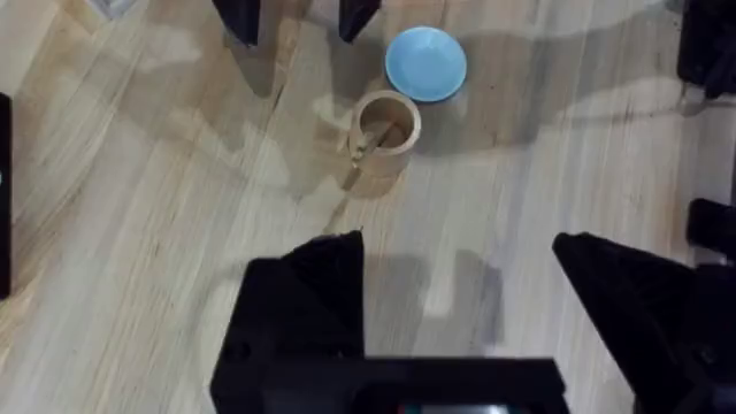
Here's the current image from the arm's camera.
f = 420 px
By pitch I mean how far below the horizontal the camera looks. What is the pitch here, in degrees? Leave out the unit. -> 76
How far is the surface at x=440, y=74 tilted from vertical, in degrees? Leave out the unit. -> 83
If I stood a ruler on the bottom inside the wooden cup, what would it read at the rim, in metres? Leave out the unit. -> 0.051
